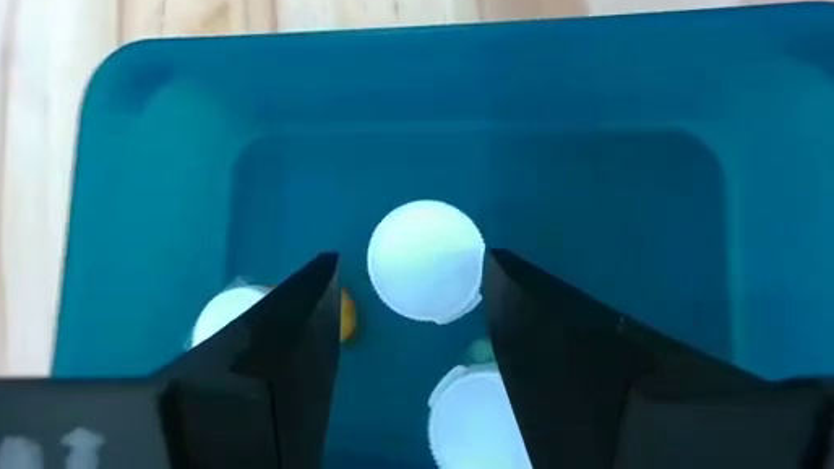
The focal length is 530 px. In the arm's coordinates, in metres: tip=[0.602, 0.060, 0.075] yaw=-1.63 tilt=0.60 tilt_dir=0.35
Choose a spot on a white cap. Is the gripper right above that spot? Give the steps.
White cap: at (476, 442)
Spot straight below the gripper: (446, 278)
Error right in the image ≈ 0.012 m
Error up in the image ≈ -0.034 m
Image right, in the arm's axes = (cos(yaw), sin(yaw)) = (cos(-1.63), sin(-1.63)) = (-0.059, -0.998)
Image up, in the arm's axes = (-sin(yaw), cos(yaw)) = (0.998, -0.059)
Move = error right × image right + error up × image up = 0.012 × (-0.059, -0.998) + (-0.034) × (0.998, -0.059) = (-0.035, -0.010) m
New position = tip + move = (0.602, 0.060) + (-0.035, -0.010) = (0.567, 0.050) m
Distance to move = √((-0.035)² + (-0.010)²) = 0.036 m
Lined up (within 0.02 m)? 0.036 ≥ 0.02, so no
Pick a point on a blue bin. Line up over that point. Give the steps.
Blue bin: at (644, 143)
Spot straight below the gripper: (446, 278)
Error right in the image ≈ 0.064 m
Error up in the image ≈ 0.041 m
Image right, in the arm's axes = (cos(yaw), sin(yaw)) = (cos(-1.63), sin(-1.63)) = (-0.059, -0.998)
Image up, in the arm's axes = (-sin(yaw), cos(yaw)) = (0.998, -0.059)
Move = error right × image right + error up × image up = 0.064 × (-0.059, -0.998) + 0.041 × (0.998, -0.059) = (0.037, -0.066) m
New position = tip + move = (0.602, 0.060) + (0.037, -0.066) = (0.639, -0.006) m
Distance to move = √(0.037² + (-0.066)²) = 0.076 m
Lined up before the move (within 0.02 m)? 0.076 ≥ 0.02, so no
